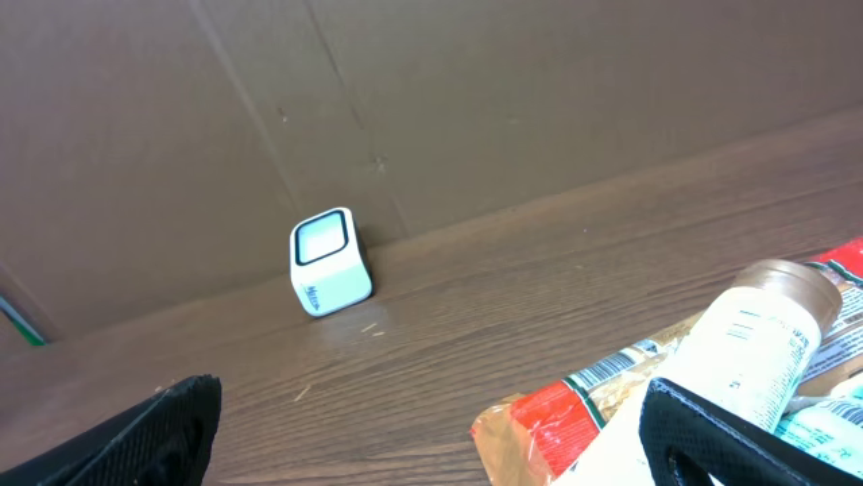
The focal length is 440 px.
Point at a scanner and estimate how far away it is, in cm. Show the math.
Pixel: (331, 261)
Edges: (290, 275), (364, 250)
Size in pixels = sqrt((364 - 290)**2 + (275 - 250)**2) = 78 px
Physical size ~ 9.6 cm
Depth = focal length * physical size / size in pixels = 440 * 9.6 / 78 = 54.2 cm
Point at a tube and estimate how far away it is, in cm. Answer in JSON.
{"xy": [755, 331], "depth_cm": 22.2}
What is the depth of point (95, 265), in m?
0.787
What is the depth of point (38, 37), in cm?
60.4
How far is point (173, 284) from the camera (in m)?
0.781
